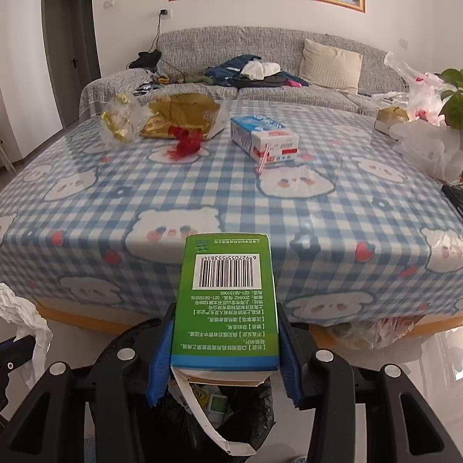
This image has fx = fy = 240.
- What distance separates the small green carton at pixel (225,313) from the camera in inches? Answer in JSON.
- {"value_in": 4.1}
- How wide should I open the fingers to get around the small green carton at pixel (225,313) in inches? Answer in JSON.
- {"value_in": 1.8}
